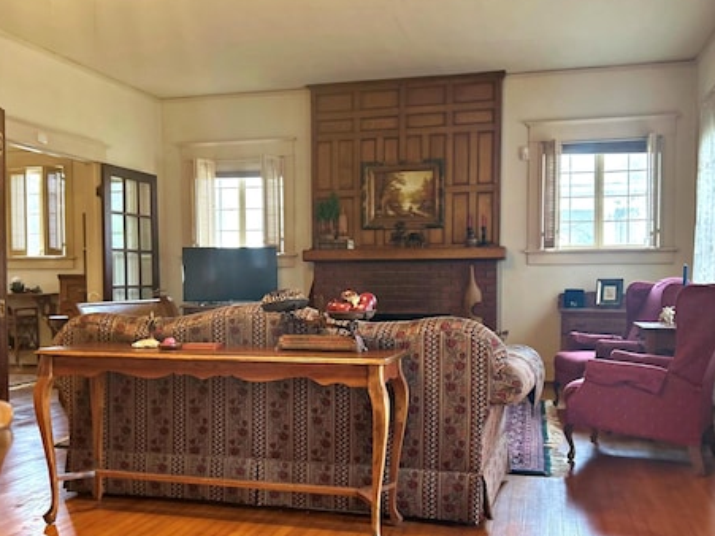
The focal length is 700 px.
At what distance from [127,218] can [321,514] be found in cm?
535

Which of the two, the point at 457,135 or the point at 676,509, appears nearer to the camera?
the point at 676,509

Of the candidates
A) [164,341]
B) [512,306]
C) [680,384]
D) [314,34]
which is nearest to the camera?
[164,341]

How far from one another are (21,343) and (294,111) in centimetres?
450

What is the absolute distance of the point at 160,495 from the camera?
3396 millimetres

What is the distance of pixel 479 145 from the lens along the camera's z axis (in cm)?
751

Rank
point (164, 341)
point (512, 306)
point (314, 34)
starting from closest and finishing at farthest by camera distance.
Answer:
point (164, 341), point (314, 34), point (512, 306)

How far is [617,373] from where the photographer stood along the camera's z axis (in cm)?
402

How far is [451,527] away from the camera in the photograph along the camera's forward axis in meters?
3.04

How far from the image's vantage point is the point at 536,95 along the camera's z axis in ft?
24.5

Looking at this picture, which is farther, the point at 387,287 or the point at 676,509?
the point at 387,287

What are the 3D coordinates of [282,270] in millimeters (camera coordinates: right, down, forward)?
(-869, 31, 8064)

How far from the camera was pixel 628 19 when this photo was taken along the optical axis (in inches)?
236

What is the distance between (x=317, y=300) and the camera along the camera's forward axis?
767 cm

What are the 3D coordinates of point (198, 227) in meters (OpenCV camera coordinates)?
(-1.89, -0.48, 8.28)

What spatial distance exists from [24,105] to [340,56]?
296 centimetres

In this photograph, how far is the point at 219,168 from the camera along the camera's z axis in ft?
27.3

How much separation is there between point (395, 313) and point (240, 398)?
430cm

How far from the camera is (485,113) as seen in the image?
24.6 ft

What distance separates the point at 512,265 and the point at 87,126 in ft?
15.3

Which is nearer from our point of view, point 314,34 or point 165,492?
point 165,492

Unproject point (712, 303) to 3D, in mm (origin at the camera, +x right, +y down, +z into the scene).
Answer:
(1902, 195, 3789)

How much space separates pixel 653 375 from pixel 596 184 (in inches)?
151
